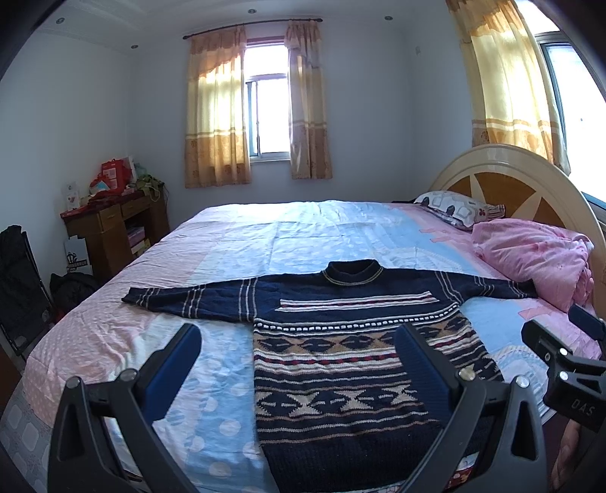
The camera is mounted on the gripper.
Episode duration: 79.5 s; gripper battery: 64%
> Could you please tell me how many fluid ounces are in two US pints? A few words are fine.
32 US fluid ounces
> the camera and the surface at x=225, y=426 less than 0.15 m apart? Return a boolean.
false
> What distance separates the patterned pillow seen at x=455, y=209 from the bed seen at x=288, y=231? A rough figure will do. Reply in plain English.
It's about 0.97 m.
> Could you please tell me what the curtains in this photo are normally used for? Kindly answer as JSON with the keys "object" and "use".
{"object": "curtains", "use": "covering windows to block light and give privacy"}
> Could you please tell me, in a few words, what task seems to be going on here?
Folding a sweater
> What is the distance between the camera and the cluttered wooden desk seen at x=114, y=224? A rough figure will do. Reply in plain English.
Around 1.50 m.
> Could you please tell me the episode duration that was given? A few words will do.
79.5 seconds
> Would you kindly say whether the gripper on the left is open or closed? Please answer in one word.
Open
